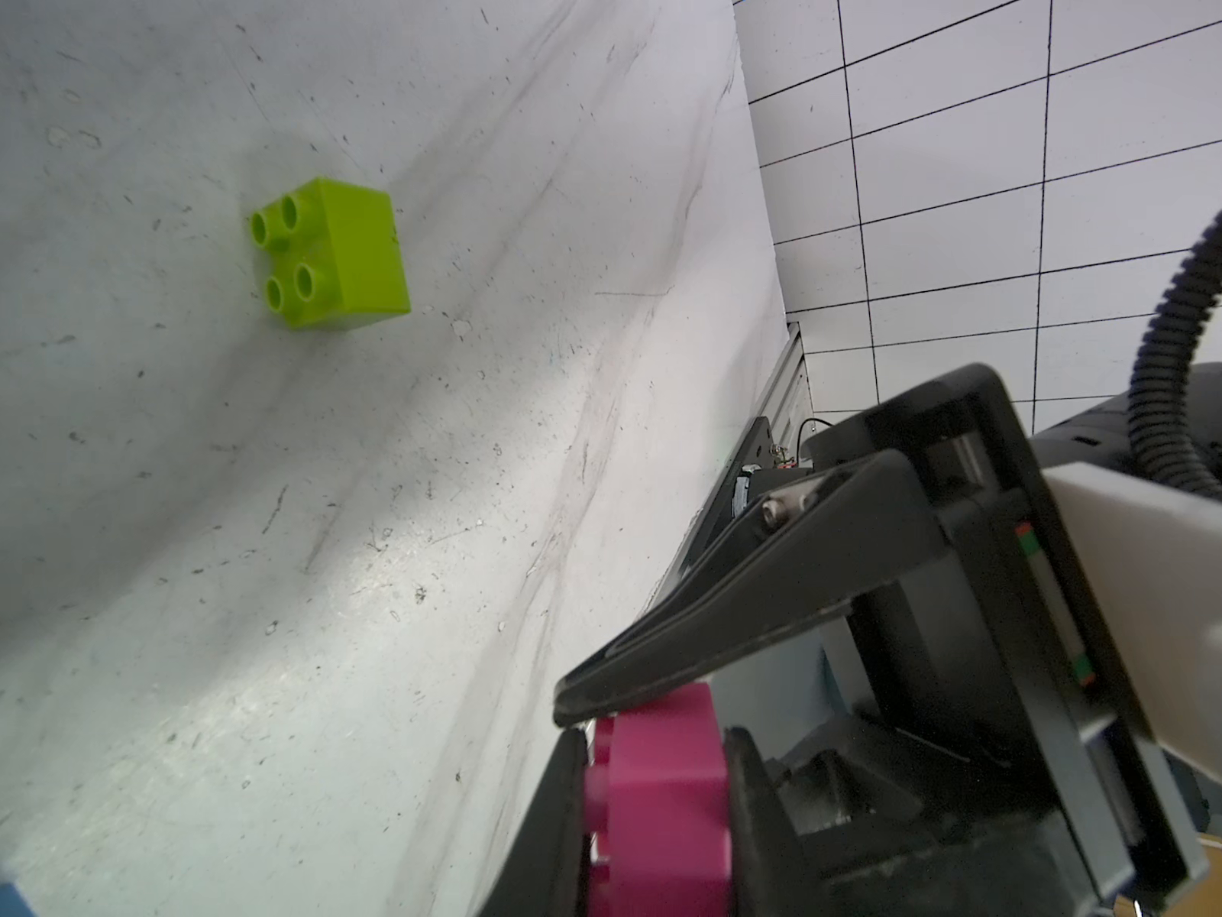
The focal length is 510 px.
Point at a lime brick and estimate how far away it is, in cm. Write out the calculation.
Location: (332, 254)
Opposite edges: (270, 266), (398, 238)
Size in the image = sqrt((398 - 270)^2 + (266 - 238)^2) = 131 px
True size: about 3.6 cm
Distance from the camera = focal length * true size / size in the image = 510 * 3.6 / 131 = 14.0 cm
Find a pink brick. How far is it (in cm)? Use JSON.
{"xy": [660, 802], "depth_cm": 8.0}
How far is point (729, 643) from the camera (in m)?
0.097
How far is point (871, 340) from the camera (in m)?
0.630
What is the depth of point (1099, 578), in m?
0.100
